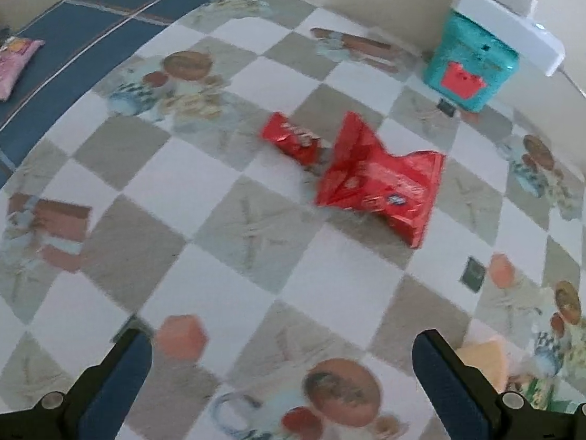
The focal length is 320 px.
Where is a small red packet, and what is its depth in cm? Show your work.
Pixel: (293, 139)
Edge pixels: (267, 122), (319, 157)
Size in the image = sqrt((319 - 267)**2 + (157 - 122)**2) = 63 px
Actual size ~ 4.6 cm
Depth = focal length * actual size / size in the image = 320 * 4.6 / 63 = 23.4 cm
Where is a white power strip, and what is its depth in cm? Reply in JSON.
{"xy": [513, 25], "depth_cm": 17.5}
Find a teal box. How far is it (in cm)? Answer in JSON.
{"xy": [471, 69], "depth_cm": 23.1}
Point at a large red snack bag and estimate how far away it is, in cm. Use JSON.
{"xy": [379, 177], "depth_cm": 18.6}
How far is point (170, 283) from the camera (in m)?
0.191
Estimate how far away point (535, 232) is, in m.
0.232
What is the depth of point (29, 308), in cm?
17.2
